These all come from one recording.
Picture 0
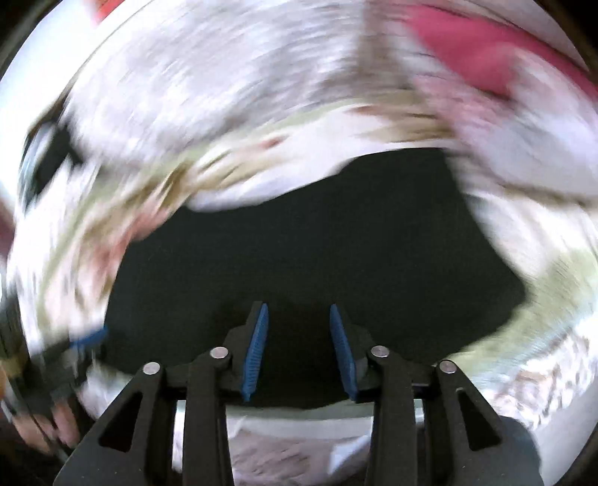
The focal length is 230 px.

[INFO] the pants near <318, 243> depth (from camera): 17.7cm
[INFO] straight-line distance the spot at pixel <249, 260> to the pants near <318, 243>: 6.0cm
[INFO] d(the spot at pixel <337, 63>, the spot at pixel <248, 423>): 55.4cm
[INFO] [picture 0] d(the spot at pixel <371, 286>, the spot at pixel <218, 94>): 48.5cm
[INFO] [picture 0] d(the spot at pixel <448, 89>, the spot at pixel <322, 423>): 42.7cm
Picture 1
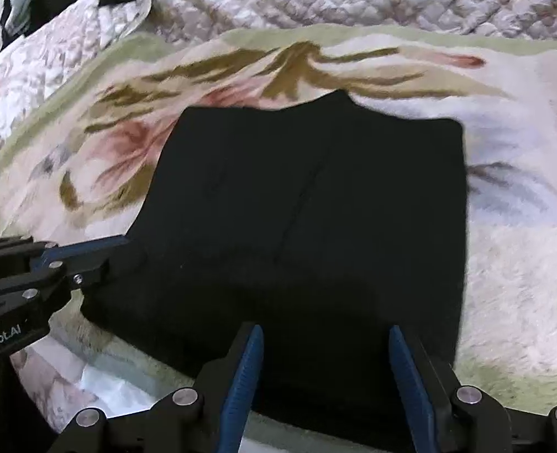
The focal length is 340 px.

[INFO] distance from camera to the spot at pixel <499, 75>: 26.3cm
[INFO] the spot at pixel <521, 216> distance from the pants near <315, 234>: 11.9cm
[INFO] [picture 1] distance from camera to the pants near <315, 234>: 16.0cm
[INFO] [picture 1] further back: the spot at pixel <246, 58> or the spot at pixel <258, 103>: the spot at pixel <246, 58>
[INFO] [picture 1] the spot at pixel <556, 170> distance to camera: 17.4cm
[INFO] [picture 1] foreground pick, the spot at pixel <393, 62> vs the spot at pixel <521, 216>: the spot at pixel <521, 216>
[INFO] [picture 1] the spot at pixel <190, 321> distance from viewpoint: 15.3cm
